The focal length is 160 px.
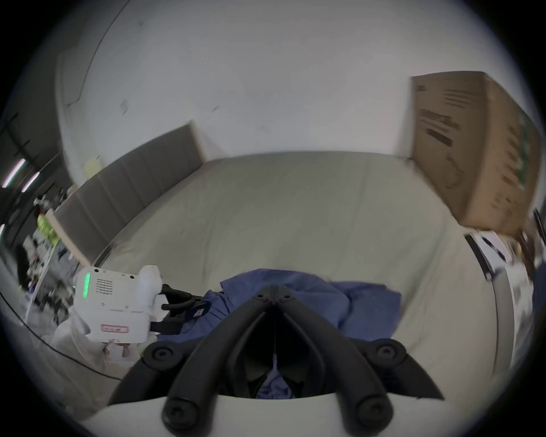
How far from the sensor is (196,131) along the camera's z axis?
1.06 m

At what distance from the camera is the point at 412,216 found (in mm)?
368

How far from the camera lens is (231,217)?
518mm

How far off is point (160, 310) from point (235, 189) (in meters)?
0.56

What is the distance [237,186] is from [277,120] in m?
0.54

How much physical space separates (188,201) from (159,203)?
25.7 cm

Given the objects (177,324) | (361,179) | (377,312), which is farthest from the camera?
(361,179)

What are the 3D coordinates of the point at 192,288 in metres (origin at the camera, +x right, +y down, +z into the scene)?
(-0.187, 0.162, 0.328)

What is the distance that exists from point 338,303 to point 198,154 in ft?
4.19

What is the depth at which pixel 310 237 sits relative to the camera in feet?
1.29

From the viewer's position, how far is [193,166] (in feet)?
3.54

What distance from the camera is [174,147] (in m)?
0.90

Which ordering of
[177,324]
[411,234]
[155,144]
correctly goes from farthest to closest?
[155,144]
[411,234]
[177,324]

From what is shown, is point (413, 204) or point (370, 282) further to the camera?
point (413, 204)

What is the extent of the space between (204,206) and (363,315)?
2.044ft

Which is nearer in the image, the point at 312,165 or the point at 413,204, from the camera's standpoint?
the point at 413,204

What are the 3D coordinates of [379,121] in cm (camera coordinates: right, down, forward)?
(58.3, -52.9, 65.2)

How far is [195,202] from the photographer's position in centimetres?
66.2

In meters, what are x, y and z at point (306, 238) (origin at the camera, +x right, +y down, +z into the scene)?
(0.082, 0.049, 0.391)

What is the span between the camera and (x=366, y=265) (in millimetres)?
299

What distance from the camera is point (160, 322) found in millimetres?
163

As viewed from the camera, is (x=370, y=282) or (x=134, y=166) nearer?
(x=370, y=282)

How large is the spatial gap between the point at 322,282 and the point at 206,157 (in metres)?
1.28
